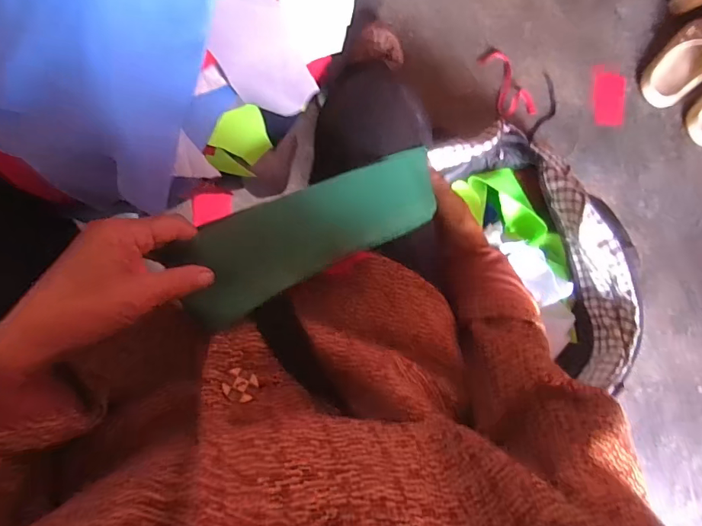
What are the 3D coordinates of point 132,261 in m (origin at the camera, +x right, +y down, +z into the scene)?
(-0.137, -0.002, 0.302)

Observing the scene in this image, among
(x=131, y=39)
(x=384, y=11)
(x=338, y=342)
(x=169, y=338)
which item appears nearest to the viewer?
(x=131, y=39)

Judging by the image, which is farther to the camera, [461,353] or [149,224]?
[461,353]

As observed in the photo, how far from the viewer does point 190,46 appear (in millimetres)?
292

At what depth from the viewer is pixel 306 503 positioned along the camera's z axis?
0.730 feet

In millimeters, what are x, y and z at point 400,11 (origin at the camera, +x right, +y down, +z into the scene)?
(92, -467, 840)

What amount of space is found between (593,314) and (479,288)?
41.0 cm

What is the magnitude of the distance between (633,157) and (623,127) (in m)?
0.062

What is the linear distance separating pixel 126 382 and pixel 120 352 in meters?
0.024

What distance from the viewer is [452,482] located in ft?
0.866

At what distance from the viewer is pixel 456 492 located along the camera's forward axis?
10.18 inches

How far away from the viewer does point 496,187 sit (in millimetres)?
770

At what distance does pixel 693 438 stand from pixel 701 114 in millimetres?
629

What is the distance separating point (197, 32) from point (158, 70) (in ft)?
0.113

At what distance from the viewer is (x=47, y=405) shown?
0.298 meters

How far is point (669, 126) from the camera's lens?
89.8cm

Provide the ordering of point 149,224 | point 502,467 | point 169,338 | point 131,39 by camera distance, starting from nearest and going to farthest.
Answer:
point 502,467 < point 131,39 < point 149,224 < point 169,338

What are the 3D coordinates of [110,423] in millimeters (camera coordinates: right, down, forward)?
(-182, 121, 377)

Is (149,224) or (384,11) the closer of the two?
(149,224)

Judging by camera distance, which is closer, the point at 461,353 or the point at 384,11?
the point at 461,353

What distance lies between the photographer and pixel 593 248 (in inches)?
26.82

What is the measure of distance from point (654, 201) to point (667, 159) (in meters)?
0.092

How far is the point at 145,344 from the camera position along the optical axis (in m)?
0.397
